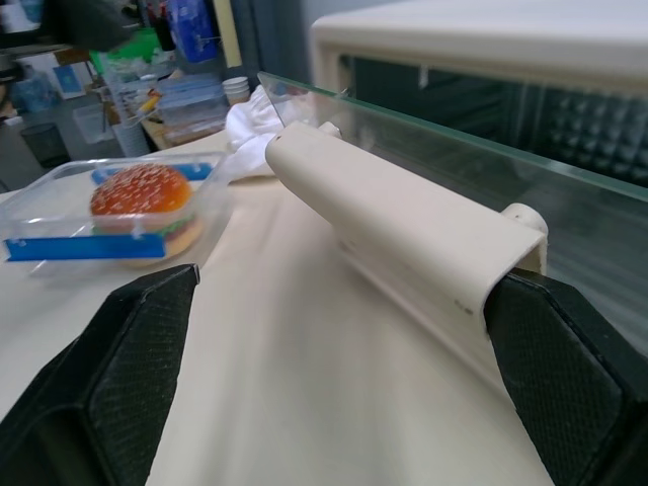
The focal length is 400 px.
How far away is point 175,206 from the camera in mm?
357

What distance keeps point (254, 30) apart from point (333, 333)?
855mm

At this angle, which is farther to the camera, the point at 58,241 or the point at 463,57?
the point at 58,241

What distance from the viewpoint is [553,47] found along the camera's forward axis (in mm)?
131

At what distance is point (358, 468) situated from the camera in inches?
7.95

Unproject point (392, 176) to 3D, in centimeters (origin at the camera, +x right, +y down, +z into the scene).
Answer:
(2.4, -2.1, 13.1)

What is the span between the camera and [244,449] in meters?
0.218

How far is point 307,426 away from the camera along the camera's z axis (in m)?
0.224

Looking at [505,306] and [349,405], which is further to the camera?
[349,405]

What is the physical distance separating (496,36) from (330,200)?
0.088m

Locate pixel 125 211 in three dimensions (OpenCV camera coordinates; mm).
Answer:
(-163, -25, 336)

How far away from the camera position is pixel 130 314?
68 millimetres

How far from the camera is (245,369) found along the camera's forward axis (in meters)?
0.264

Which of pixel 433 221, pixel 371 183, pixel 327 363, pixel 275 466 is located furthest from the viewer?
pixel 327 363

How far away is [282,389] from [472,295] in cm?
18.4

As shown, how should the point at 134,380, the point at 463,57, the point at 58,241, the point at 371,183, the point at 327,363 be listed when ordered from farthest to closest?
the point at 58,241
the point at 327,363
the point at 463,57
the point at 371,183
the point at 134,380

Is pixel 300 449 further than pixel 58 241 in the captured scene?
No

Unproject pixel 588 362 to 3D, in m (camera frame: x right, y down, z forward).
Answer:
(0.041, 0.019, 0.061)

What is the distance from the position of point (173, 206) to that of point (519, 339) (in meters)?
0.329

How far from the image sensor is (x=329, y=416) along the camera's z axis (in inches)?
8.95

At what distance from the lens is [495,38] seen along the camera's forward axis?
0.148 m

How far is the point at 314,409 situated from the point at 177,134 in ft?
3.053

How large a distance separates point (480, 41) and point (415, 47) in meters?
0.036
